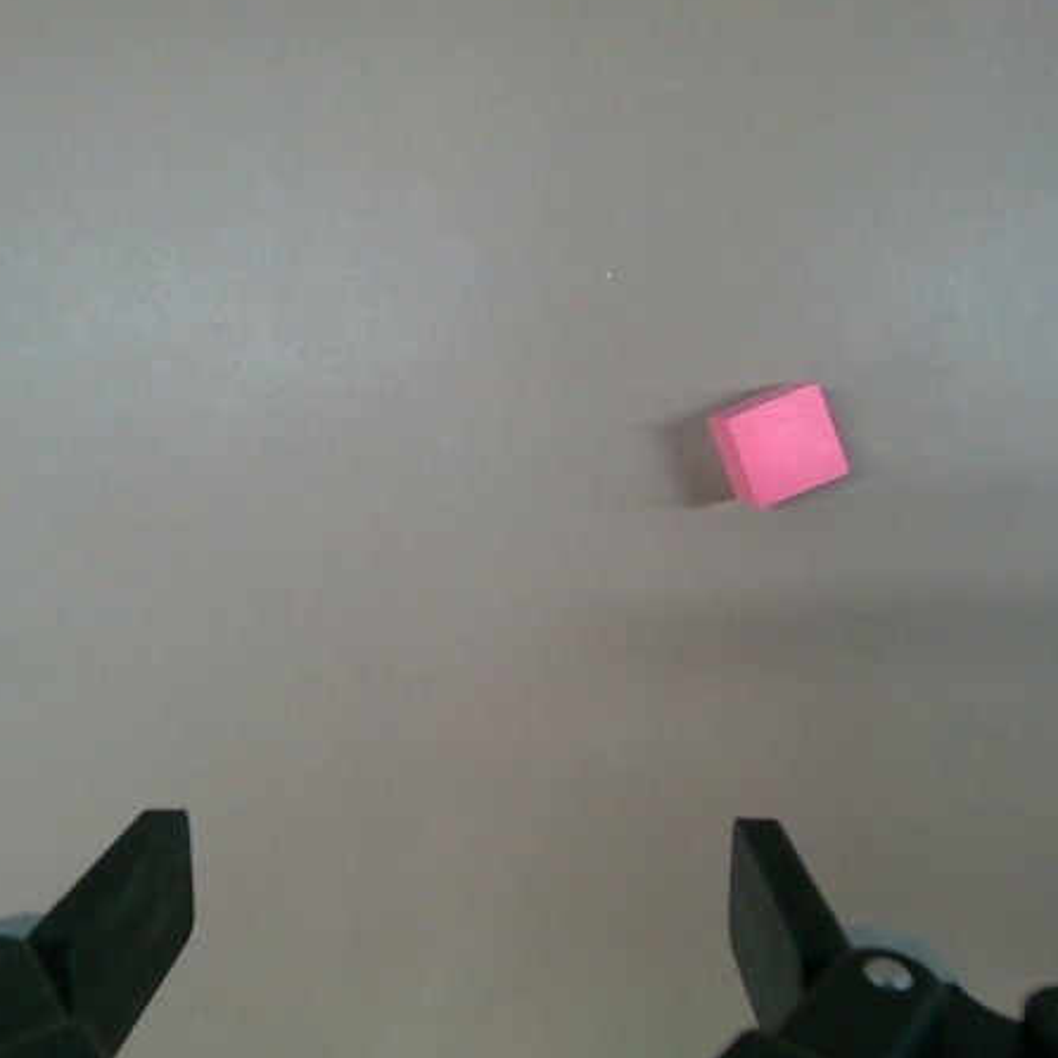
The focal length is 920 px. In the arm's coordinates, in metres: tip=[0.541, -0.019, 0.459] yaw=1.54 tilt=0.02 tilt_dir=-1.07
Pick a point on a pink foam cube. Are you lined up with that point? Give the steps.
Pink foam cube: at (779, 440)
Where the gripper would land: (519, 546)
Gap right in the image ≈ 0.159 m
Gap up in the image ≈ 0.070 m
Image right, in the arm's axes = (cos(yaw), sin(yaw)) = (cos(1.54), sin(1.54)) = (0.031, 1.000)
Image up, in the arm's axes = (-sin(yaw), cos(yaw)) = (-1.000, 0.031)
Move = gap right * image right + gap up * image up = 0.159 * (0.031, 1.000) + 0.070 * (-1.000, 0.031) = (-0.065, 0.161) m
Target = tip + move = (0.541, -0.019) + (-0.065, 0.161) = (0.476, 0.142) m
Distance to move = sqrt((-0.065)^2 + 0.161^2) = 0.174 m
Lined up (within 0.02 m)? 0.174 >= 0.02, so no
